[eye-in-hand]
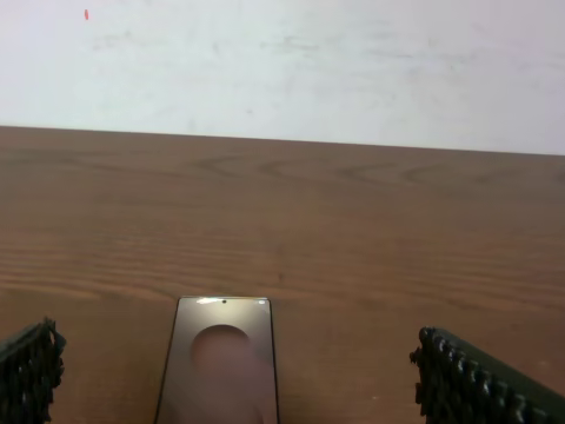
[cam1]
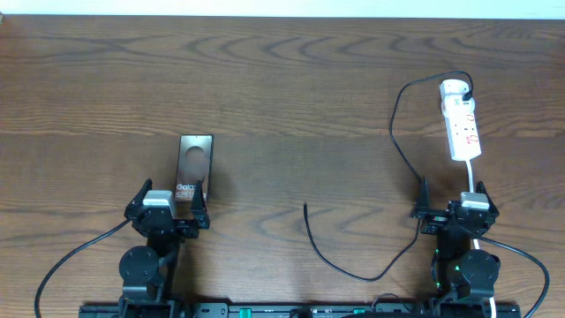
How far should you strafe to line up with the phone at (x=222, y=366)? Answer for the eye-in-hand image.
1.6 cm to the left
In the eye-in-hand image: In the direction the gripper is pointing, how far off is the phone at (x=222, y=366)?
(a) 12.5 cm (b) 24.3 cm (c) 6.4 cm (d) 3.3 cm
a
